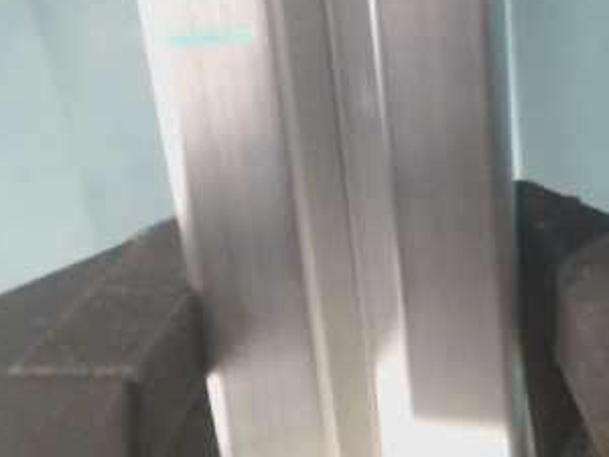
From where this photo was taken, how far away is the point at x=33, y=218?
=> Approx. 18.6 inches
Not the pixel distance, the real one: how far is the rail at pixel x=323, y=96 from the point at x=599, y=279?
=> Approx. 1.2 inches
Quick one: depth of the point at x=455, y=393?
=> Approx. 5.1 inches
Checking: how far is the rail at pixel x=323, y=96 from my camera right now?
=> Approx. 4.7 inches
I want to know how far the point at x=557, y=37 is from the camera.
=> Approx. 16.0 inches
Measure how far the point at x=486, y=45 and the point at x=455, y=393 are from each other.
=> Approx. 1.4 inches
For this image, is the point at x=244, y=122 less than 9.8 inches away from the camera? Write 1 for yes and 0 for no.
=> 1
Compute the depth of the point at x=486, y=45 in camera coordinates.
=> Approx. 4.5 inches
